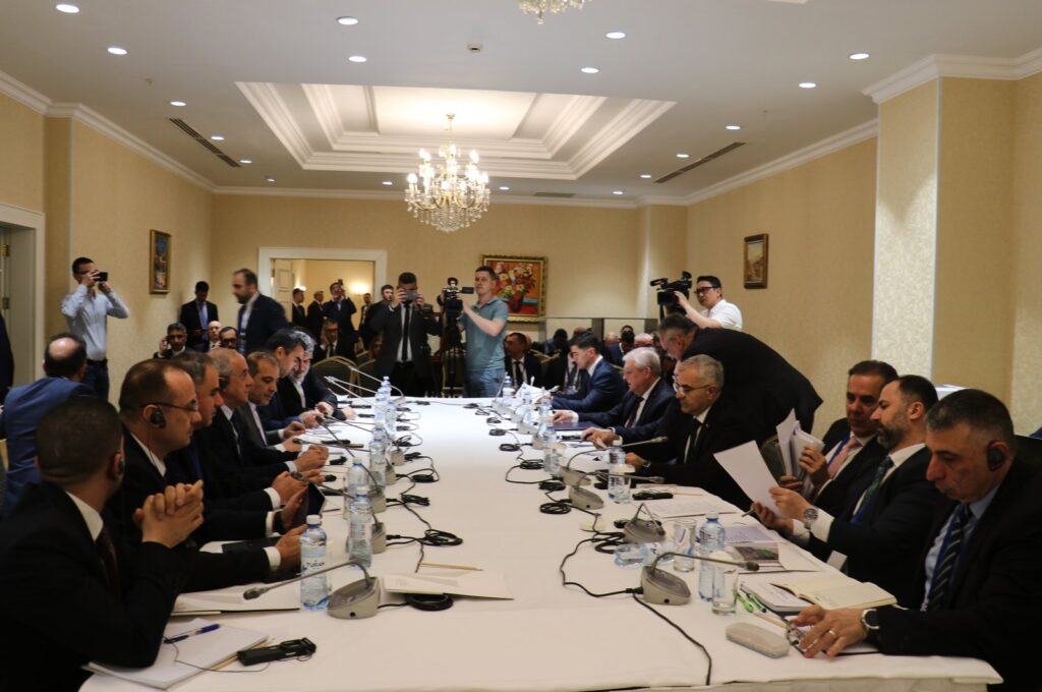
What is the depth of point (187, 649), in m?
1.690
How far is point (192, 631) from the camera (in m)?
1.797
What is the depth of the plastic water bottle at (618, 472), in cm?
315.0
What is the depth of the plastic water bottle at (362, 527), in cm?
231.2
